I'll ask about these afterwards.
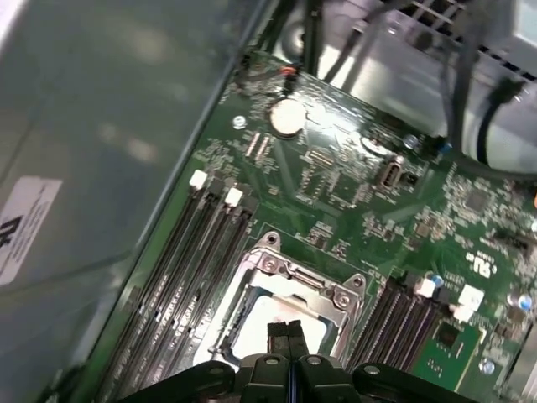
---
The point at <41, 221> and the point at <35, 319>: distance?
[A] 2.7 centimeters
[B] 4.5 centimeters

B

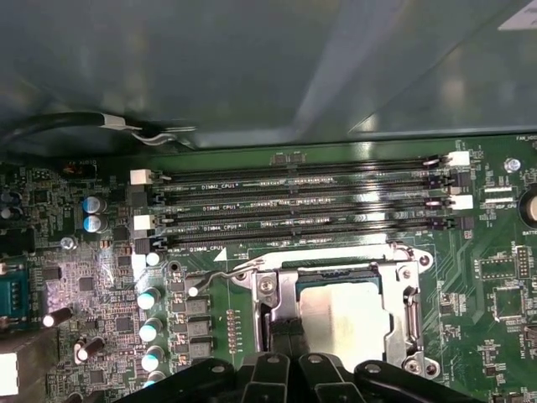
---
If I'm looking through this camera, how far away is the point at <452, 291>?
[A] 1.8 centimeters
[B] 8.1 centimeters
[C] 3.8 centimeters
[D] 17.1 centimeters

D

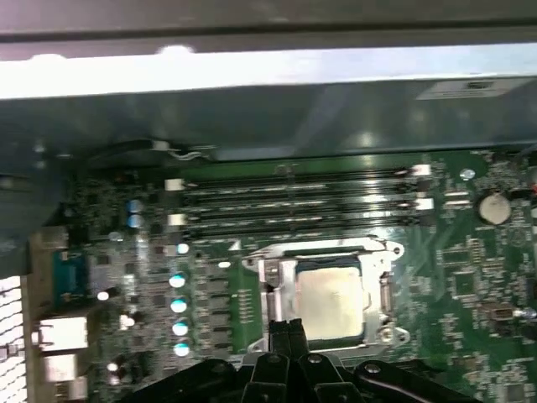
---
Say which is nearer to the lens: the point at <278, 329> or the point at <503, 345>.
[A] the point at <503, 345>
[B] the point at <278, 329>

B

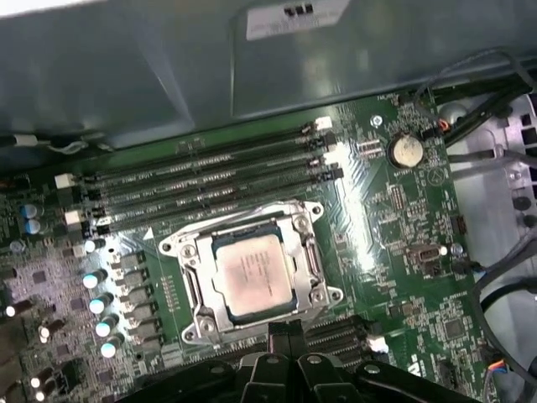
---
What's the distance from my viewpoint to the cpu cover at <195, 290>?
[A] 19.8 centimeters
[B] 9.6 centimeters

A

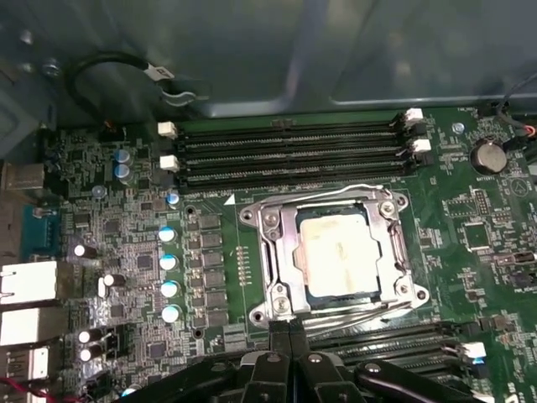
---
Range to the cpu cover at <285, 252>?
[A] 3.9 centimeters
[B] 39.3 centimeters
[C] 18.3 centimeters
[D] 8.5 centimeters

C

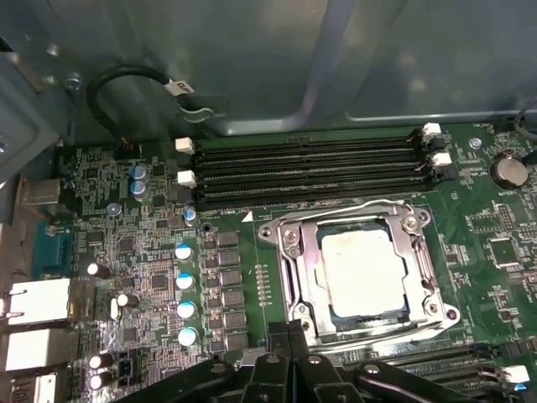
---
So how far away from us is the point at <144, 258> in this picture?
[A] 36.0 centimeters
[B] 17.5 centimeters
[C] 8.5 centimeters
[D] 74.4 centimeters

B

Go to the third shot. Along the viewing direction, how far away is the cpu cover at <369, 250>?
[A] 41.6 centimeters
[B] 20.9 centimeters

B

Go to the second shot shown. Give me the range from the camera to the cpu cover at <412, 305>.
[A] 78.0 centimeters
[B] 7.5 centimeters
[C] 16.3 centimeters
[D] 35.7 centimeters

C

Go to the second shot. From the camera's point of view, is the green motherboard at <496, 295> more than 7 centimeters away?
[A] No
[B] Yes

B

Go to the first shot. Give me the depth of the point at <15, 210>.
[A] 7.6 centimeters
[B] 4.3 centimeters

A

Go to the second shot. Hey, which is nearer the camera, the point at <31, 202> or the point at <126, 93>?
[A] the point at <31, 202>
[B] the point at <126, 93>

B

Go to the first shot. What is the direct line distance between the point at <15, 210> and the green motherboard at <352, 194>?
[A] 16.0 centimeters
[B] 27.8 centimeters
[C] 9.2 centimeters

A

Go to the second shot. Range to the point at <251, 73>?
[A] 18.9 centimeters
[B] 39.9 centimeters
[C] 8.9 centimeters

C

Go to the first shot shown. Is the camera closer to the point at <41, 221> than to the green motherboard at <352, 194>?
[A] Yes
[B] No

A

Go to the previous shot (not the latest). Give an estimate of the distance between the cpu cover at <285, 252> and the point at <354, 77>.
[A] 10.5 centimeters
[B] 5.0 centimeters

A

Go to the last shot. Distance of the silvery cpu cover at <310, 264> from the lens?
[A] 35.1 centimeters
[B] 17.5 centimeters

B

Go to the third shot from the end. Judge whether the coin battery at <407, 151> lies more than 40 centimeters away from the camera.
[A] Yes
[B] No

B

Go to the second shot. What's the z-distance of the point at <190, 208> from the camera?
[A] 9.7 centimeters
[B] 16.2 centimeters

B

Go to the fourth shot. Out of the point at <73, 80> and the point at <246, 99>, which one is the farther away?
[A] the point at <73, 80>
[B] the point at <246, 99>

B

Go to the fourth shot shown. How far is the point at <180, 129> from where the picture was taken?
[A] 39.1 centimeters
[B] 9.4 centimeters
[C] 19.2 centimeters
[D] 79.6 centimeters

C

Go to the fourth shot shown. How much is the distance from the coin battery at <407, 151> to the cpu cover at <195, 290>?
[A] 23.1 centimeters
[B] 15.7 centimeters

B

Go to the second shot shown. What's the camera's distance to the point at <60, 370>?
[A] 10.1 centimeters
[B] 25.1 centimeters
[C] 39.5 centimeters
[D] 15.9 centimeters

D

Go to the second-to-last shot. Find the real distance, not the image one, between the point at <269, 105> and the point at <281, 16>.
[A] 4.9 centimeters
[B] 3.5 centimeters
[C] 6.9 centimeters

C

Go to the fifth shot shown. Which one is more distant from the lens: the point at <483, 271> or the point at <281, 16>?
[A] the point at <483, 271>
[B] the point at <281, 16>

A

